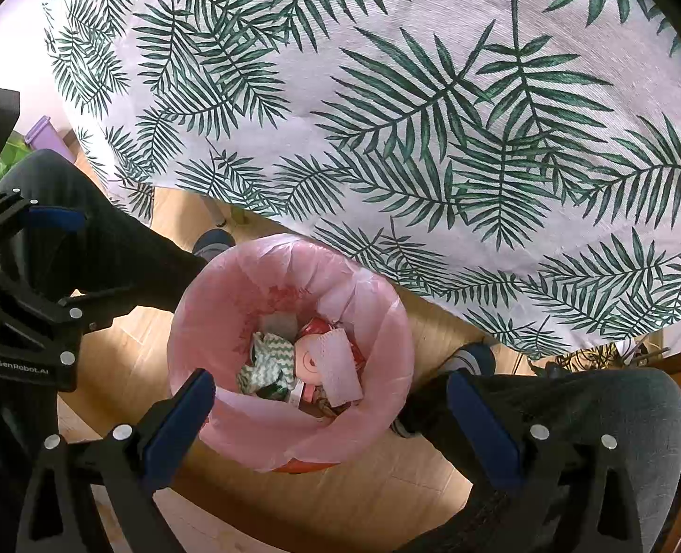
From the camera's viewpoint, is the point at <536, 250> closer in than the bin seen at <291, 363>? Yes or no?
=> yes
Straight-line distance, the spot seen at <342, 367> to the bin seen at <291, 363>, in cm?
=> About 9.3 centimetres.
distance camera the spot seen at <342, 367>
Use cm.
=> The spot seen at <342, 367> sits about 49.5 centimetres away.
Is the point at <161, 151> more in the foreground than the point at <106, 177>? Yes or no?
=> yes
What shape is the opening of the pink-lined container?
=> Its opening is roughly round.
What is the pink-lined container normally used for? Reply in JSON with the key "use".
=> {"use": "holding trash"}
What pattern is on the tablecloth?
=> Green palm or fern leaves
